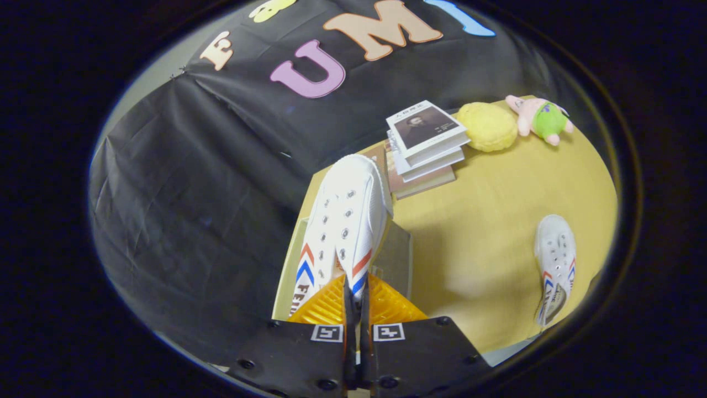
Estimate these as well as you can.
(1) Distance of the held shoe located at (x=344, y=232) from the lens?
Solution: 13.9 cm.
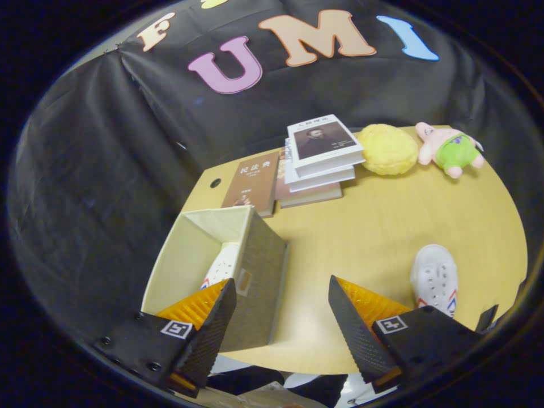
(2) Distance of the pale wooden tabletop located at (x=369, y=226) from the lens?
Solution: 36.2 cm.
